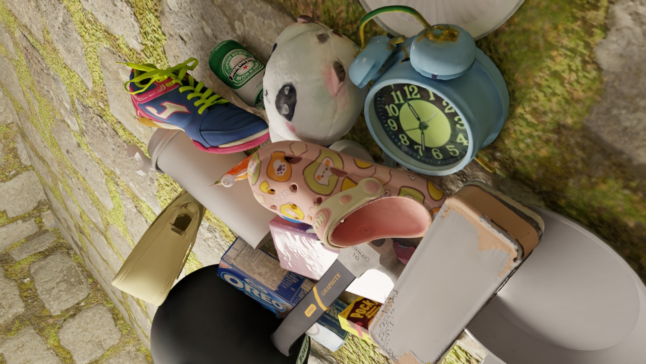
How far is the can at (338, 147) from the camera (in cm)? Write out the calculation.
Edge pixels: (282, 217), (366, 148)
True size parallel to the image plane ≈ 13.2 cm
Apparent size = √((366 − 282)² + (217 − 148)²) = 109 px
Focal length ≈ 460 px
Depth = focal length × true size ÷ apparent size = 460 × 13.2 ÷ 109 = 55.7 cm
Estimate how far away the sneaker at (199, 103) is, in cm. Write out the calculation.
Edge pixels: (118, 63), (267, 128)
True size parallel to the image plane ≈ 20.3 cm
Apparent size = √((267 − 118)² + (128 − 63)²) = 163 px
Depth = focal length × true size ÷ apparent size = 460 × 20.3 ÷ 163 = 57.3 cm
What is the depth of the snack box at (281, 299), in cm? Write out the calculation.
Edge pixels: (225, 252), (348, 333)
True size parallel to the image plane ≈ 23.0 cm
Apparent size = √((348 − 225)² + (333 − 252)²) = 147 px
Depth = focal length × true size ÷ apparent size = 460 × 23.0 ÷ 147 = 72.0 cm
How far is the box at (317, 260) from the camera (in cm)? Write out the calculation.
Edge pixels: (269, 226), (402, 270)
True size parallel to the image plane ≈ 18.4 cm
Apparent size = √((402 − 269)² + (270 − 226)²) = 140 px
Depth = focal length × true size ÷ apparent size = 460 × 18.4 ÷ 140 = 60.5 cm
